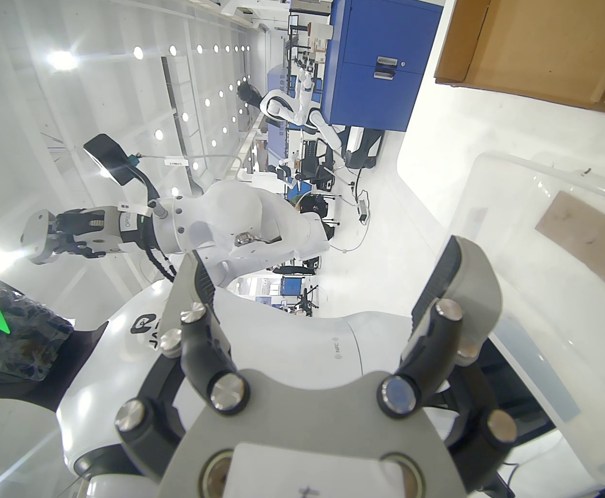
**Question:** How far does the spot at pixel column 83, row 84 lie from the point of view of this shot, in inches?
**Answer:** ~105.1 in.

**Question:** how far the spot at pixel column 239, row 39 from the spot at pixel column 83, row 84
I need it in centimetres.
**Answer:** ~413.0 cm.

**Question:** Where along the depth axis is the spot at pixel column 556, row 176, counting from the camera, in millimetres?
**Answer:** ~243 mm.

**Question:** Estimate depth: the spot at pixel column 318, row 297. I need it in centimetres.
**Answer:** ~459.1 cm.

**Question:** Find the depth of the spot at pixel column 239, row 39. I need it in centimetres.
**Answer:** ~505.6 cm.

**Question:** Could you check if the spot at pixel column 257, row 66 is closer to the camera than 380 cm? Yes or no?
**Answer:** No.

